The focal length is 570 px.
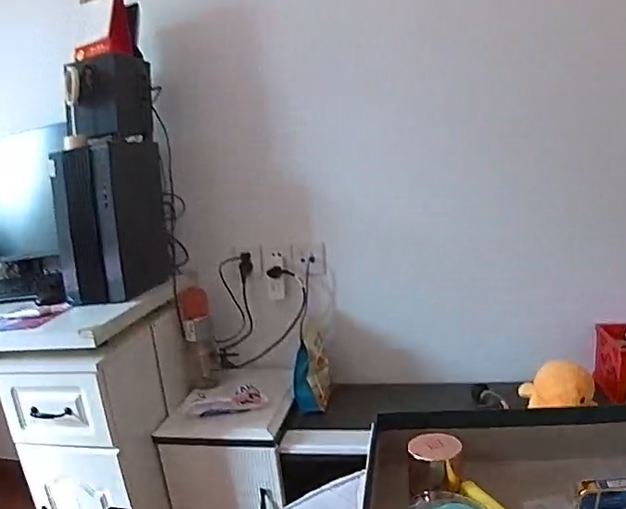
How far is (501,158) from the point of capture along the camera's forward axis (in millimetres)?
1429

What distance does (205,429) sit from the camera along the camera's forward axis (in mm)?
1270

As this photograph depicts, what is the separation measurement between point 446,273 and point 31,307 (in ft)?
3.599

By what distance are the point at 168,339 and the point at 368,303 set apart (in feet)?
1.769

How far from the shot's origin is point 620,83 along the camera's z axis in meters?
1.346

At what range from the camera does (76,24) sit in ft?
4.312

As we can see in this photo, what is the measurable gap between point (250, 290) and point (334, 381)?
345 mm

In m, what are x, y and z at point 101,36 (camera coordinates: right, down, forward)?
(-0.527, -0.554, 1.283)

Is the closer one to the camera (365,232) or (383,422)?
(383,422)

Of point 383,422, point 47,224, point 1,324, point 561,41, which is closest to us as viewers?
point 383,422

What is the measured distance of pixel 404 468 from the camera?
0.490 metres

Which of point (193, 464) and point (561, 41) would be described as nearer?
point (193, 464)

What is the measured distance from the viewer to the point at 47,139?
1.466m

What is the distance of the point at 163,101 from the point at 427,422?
1319 millimetres

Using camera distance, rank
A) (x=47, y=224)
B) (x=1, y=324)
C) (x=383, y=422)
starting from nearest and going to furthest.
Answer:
(x=383, y=422) → (x=1, y=324) → (x=47, y=224)

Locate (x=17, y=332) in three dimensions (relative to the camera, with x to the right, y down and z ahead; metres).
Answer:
(-0.656, 0.146, 1.134)

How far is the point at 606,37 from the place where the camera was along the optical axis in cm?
133.7

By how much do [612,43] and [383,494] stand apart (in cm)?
141.5

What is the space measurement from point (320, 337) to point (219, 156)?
0.566 metres

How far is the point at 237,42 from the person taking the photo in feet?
4.933

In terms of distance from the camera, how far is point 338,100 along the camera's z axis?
4.854ft

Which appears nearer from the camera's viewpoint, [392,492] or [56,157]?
[392,492]

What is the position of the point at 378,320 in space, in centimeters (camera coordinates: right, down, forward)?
(17.8, 17.8, 153.5)
